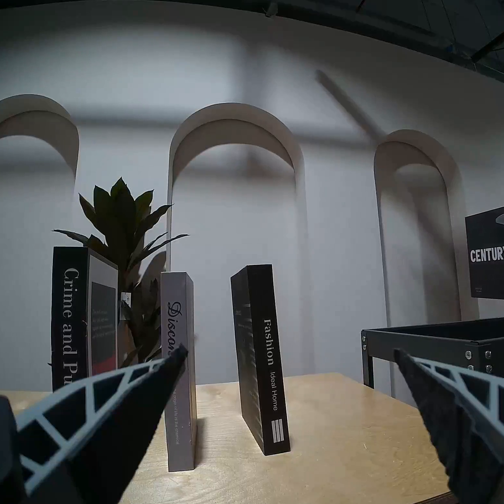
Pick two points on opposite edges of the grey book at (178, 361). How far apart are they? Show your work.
True size ≈ 23.8 cm
Edges: (176, 272), (181, 470)
Size in pixels = √((181 − 176)² + (470 − 272)²) = 198 px
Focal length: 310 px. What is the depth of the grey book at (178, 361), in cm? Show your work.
Depth = focal length × true size / size in pixels = 310 × 23.8 / 198 = 37.3 cm
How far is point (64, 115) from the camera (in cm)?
160.7
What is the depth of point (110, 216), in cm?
127.8
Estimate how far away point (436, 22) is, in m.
3.66
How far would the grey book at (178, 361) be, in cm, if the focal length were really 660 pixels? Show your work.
Depth = focal length × true size / size in pixels = 660 × 23.8 / 198 = 79.3 cm
